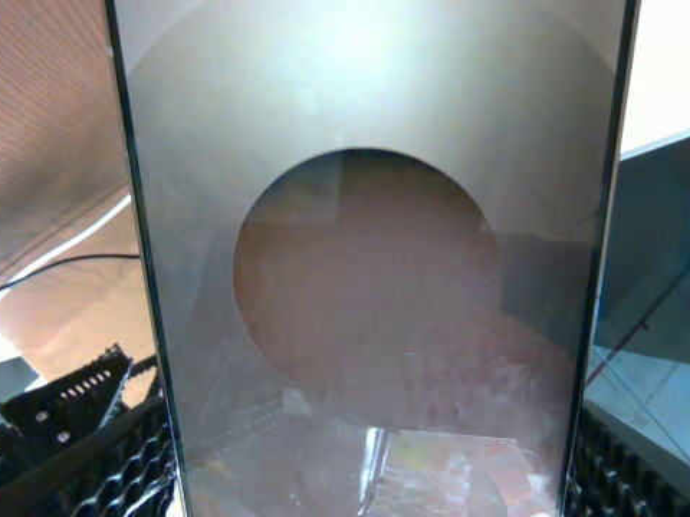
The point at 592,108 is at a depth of 0.070 meters.
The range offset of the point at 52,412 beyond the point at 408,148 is 0.273 meters.
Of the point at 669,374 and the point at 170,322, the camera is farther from the point at 669,374.
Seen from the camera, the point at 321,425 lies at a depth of 0.091 meters.
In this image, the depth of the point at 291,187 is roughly 0.079 meters.
